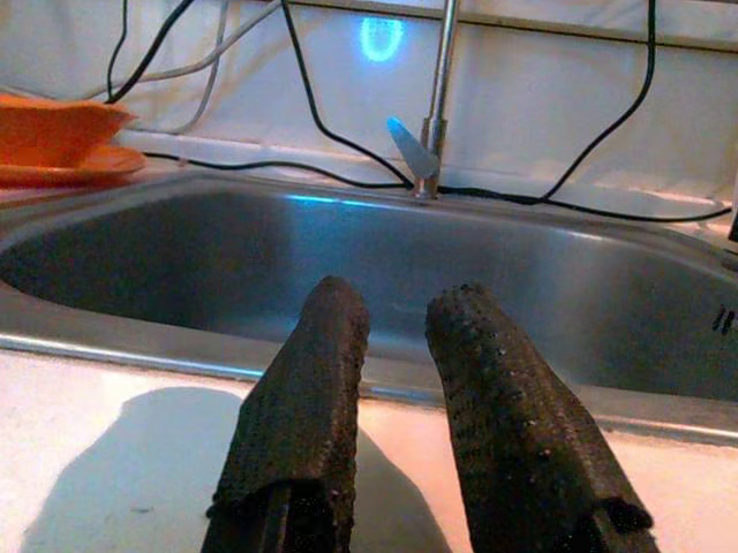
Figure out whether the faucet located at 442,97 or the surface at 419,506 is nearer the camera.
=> the surface at 419,506
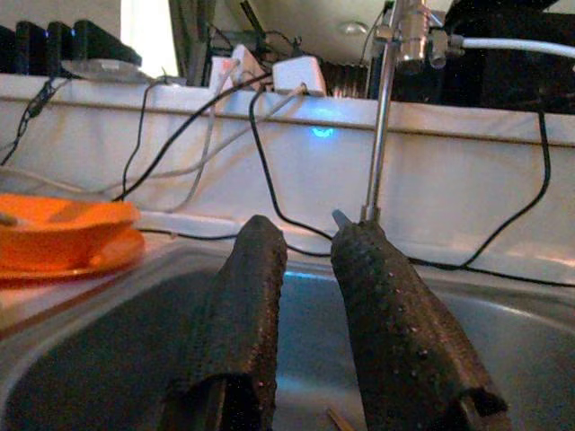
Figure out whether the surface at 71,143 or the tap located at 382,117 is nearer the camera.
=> the tap located at 382,117
